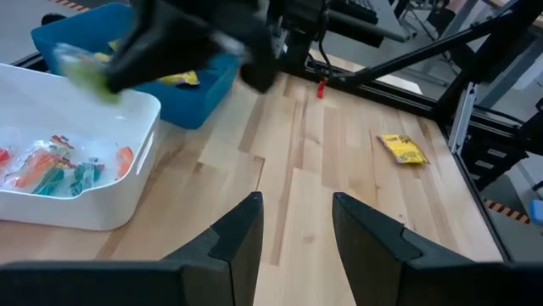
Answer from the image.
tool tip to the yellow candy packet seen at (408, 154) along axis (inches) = 14.5
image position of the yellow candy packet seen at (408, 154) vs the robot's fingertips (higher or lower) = higher
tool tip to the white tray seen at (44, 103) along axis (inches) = 8.6
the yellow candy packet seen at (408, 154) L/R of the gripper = right
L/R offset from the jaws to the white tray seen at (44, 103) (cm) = left: 27.6
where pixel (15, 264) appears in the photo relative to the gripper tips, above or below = below
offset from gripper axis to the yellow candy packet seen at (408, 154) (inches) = right: 9.1, down: 4.4
